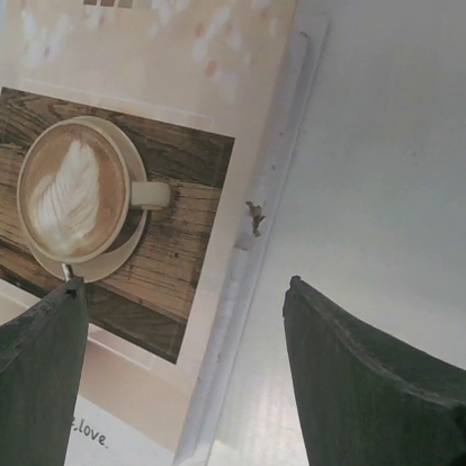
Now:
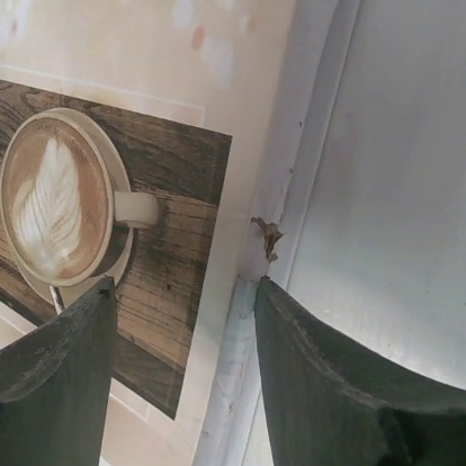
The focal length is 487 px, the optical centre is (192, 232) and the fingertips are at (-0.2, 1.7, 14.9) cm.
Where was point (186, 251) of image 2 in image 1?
[193, 225]
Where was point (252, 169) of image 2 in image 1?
[249, 162]
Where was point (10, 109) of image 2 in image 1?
[36, 117]
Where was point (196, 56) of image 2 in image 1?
[208, 81]
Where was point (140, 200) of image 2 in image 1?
[155, 188]
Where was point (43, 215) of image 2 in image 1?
[61, 204]
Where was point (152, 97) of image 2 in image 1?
[170, 109]
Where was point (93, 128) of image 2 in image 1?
[116, 132]
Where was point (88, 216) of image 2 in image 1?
[105, 203]
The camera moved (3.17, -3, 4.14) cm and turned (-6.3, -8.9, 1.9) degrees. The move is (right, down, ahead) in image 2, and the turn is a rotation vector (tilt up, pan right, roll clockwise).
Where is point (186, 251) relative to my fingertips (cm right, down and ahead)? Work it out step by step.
In image 1: (193, 225)
Lens distortion: small
Corrected for the turn = (193, 225) rotated by (6.3, 8.9, -1.9) degrees = (269, 169)
Disparity in x = 269 - 186 = 83 px
Pixels from centre = 269 - 192 = 77 px
Depth = (focal length * move right - pixels from centre * move ahead) / disparity = (487 * 3.17 - 77 * 4.14) / 83 = (1543.79 - 318.78) / 83 = 1225.01 / 83 = 14.8 cm
Right of the camera = (x - centre x) * depth / focal length = (186 - 192) * 14.8 / 487 = -0.2 cm
Down from the camera = (y - centre y) * depth / focal length = (251 - 232) * 14.8 / 487 = 0.6 cm
Offset = (right, down, depth) - fingertips = (-0.2, 0.6, 14.8) - (-0.2, 1.7, 14.9) = (0.0, -1.1, -0.1) cm
Would the fingertips close on that exact spot? maybe
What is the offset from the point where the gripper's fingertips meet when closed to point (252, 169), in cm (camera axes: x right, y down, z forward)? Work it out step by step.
In image 1: (249, 162)
Lens distortion: small
Corrected for the turn = (249, 162) rotated by (6.3, 8.9, -1.9) degrees = (327, 100)
Disparity in x = 327 - 252 = 75 px
Pixels from centre = 327 - 192 = 135 px
Depth = (focal length * move right - pixels from centre * move ahead) / disparity = (487 * 3.17 - 135 * 4.14) / 75 = (1543.79 - 558.9) / 75 = 984.89 / 75 = 13.1 cm
Right of the camera = (x - centre x) * depth / focal length = (252 - 192) * 13.1 / 487 = 1.6 cm
Down from the camera = (y - centre y) * depth / focal length = (169 - 232) * 13.1 / 487 = -1.7 cm
Offset = (right, down, depth) - fingertips = (1.6, -1.7, 13.1) - (-0.2, 1.7, 14.9) = (1.8, -3.4, -1.8) cm
Would the fingertips close on that exact spot? no
